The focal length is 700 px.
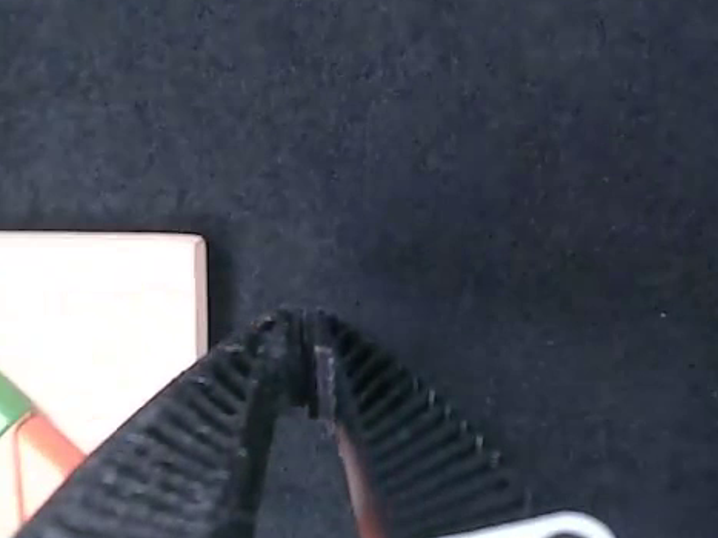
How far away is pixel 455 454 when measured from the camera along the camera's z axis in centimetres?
9.6

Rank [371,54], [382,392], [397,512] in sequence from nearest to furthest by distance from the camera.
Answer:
[397,512] < [382,392] < [371,54]

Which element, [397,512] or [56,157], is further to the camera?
[56,157]

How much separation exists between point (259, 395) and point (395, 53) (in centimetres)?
7.0

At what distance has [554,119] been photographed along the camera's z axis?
13.6 centimetres

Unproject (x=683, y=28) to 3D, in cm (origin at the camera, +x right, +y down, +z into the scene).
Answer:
(6.2, -4.6, 13.2)

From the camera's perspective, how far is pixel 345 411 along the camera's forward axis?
108 mm

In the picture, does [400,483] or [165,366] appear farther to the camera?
[165,366]

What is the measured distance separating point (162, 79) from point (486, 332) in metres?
0.083

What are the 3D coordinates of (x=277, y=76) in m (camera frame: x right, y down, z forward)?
(-0.016, -0.038, 0.136)

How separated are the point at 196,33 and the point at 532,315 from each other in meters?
0.088

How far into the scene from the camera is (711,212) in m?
0.138

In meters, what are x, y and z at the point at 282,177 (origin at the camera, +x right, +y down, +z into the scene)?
(-0.015, -0.018, 0.139)

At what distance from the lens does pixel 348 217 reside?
0.140 m

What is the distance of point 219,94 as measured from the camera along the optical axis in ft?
0.448

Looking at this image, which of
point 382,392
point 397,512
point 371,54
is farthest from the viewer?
point 371,54

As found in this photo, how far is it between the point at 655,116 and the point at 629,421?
0.205 feet

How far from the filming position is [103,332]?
14.5cm

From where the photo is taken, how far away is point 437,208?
0.140 metres

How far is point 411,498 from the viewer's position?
3.50 inches

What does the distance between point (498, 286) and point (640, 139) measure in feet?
0.130

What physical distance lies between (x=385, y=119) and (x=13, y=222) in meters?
0.079
